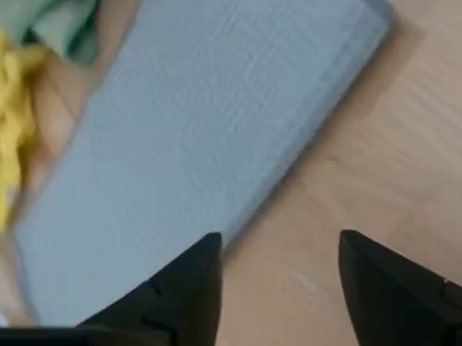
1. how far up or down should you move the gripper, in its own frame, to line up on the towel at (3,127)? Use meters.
The up/down move of the end effector in its own frame that lines it up with the towel at (3,127) is 0.038 m down.
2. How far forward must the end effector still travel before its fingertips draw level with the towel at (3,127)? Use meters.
About 0.311 m.
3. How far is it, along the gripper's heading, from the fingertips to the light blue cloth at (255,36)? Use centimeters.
15.8 cm more.
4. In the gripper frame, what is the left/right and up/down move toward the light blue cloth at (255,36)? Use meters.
Move the gripper 0.002 m left and 0.053 m up.
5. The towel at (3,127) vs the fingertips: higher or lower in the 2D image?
In the 2D image, the towel at (3,127) appears higher than the fingertips.
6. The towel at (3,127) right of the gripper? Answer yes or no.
No
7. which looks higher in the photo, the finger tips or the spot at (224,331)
In the photo, the finger tips appear higher than the spot at (224,331).
